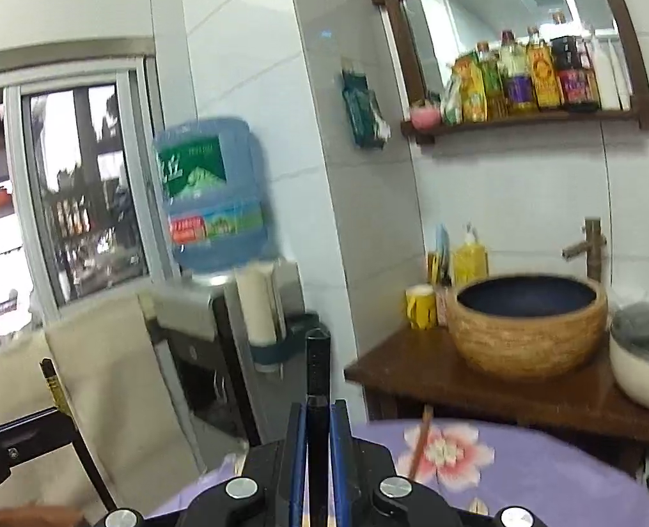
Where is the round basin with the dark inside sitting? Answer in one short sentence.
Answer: It is sitting on the brown wooden counter.
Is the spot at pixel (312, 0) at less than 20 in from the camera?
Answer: Nope
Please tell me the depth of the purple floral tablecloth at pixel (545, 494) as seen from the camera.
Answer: 15.8 in
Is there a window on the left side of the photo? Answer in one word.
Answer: Yes
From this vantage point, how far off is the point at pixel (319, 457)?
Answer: 4.3 in
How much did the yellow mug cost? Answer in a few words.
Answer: Can't tell from the photo.
